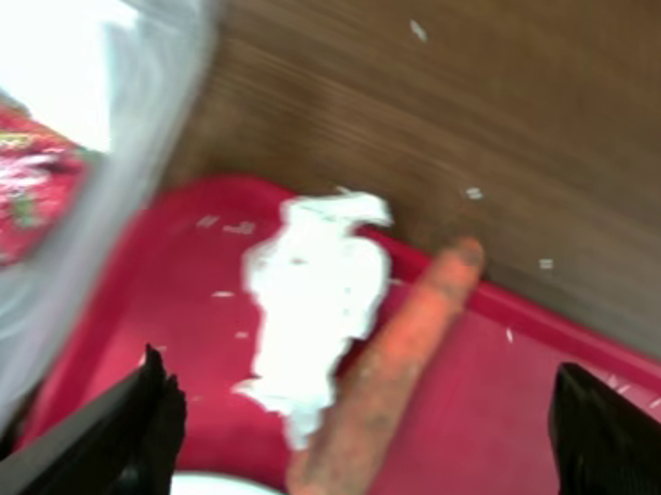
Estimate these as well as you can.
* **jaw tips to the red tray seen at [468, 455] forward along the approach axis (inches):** 4.6
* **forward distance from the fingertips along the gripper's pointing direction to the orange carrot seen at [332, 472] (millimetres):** 83
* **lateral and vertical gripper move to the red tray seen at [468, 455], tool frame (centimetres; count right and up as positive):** (4.9, -16.0)
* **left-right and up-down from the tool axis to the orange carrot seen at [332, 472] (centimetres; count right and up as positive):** (-1.3, -12.7)
